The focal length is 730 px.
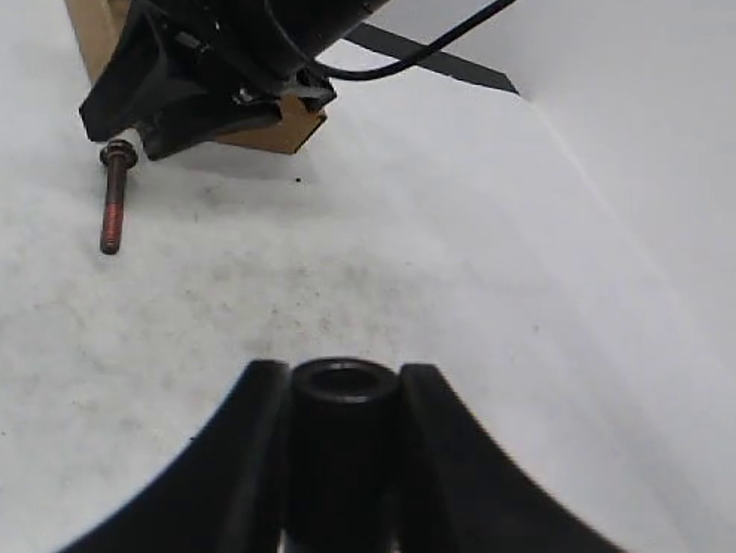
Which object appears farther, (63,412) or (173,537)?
(63,412)

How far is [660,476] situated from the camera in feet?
1.835

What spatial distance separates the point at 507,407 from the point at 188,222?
0.785ft

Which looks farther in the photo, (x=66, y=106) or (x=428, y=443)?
(x=66, y=106)

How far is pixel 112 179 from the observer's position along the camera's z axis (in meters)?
0.390

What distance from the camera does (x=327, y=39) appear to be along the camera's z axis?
32.5 centimetres

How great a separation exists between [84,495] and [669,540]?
0.392m

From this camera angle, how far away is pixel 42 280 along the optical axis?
33.6cm

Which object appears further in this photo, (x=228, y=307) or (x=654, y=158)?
(x=654, y=158)

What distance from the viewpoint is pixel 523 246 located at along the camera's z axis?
2.173ft

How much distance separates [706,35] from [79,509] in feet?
2.434

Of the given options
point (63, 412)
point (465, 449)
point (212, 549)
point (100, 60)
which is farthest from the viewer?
point (100, 60)

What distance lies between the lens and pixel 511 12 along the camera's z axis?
935 mm

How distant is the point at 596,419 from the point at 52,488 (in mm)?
393

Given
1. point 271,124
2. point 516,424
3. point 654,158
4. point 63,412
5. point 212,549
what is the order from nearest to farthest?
point 212,549
point 63,412
point 271,124
point 516,424
point 654,158

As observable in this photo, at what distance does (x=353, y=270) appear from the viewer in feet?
1.600

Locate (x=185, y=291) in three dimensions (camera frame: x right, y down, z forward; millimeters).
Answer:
(-96, 8, 385)

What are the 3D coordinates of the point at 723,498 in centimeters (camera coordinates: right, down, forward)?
(26.9, 16.7, 59.3)

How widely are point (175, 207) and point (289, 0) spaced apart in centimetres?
15.7

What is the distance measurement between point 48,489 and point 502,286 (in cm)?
39.2

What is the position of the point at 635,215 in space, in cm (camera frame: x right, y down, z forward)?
(29.5, -6.9, 82.8)

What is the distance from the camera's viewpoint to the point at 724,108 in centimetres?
75.6

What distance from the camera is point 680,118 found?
78.8 cm
